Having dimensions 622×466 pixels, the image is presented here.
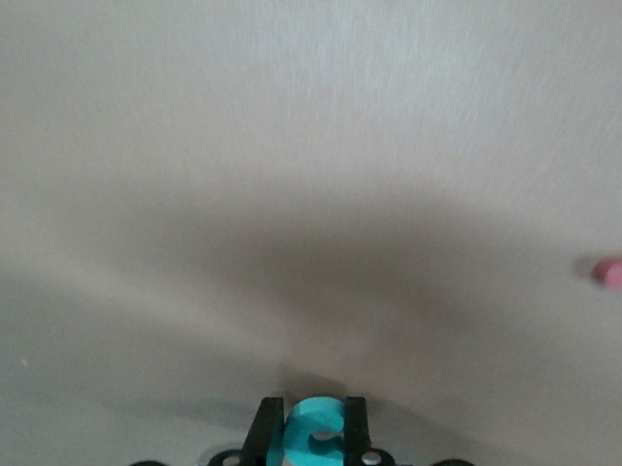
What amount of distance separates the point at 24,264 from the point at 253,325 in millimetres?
83

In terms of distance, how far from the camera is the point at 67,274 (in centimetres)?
16.3

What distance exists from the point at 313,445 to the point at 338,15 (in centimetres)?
13.5

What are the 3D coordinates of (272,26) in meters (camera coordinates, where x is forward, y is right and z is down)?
(0.140, -0.011, -0.062)

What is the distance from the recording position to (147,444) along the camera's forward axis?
0.565 feet

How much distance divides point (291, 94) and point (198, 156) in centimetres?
3.6

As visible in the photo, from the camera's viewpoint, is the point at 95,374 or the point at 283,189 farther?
the point at 95,374

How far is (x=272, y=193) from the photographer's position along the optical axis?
0.490ft

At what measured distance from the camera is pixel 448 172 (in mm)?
142

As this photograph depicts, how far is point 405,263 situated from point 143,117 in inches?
3.77

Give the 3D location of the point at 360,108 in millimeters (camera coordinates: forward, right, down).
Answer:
(141, 15, -38)

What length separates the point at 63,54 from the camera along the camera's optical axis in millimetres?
149

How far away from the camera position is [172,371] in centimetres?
16.5

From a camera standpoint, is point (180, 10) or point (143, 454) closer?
point (180, 10)

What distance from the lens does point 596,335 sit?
14.5cm

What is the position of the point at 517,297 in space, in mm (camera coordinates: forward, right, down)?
(146, 68, 21)

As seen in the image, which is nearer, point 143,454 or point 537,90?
point 537,90

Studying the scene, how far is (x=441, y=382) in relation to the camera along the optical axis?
154mm

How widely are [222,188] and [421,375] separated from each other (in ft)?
0.302

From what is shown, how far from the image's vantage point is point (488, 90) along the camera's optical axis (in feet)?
0.446

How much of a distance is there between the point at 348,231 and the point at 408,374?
54 mm
